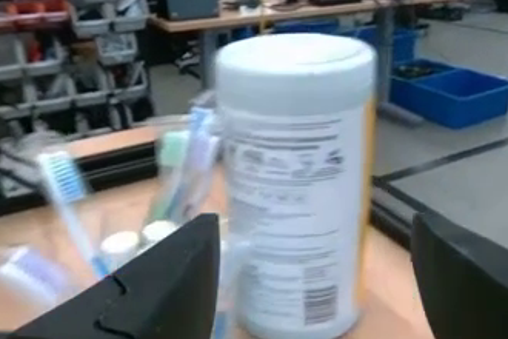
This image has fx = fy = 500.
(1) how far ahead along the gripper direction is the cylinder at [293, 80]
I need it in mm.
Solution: 185 mm.
